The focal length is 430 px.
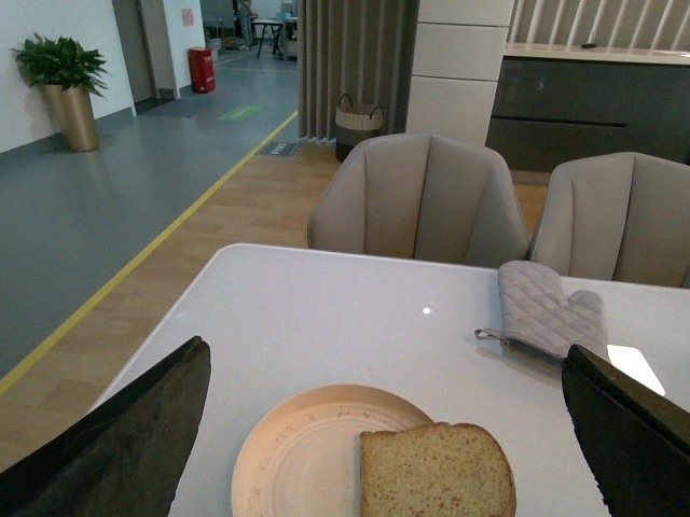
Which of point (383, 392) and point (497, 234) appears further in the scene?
point (497, 234)

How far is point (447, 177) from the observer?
3.091 feet

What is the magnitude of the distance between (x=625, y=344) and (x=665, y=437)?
2.197 feet

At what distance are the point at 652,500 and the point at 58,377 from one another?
1795 millimetres

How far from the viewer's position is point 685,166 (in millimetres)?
878

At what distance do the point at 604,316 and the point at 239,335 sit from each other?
54.8cm

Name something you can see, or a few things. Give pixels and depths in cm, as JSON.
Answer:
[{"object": "bread", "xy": [438, 472], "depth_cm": 40.0}]

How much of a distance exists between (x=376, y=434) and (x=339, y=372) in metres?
0.14

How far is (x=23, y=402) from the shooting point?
4.580 ft

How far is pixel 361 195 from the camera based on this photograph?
96.7 cm

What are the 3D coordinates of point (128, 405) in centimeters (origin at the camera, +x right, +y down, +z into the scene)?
(-3.7, 2.4, 7.4)

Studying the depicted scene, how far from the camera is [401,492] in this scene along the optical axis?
392 millimetres

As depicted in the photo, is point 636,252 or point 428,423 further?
point 636,252

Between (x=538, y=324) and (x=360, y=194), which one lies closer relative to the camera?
(x=538, y=324)

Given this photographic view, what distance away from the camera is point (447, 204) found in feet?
3.13

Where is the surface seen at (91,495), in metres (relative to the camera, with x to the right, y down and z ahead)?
(-0.036, 0.033, 0.061)

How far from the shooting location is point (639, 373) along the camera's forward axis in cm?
57.9

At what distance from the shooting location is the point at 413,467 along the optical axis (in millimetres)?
410
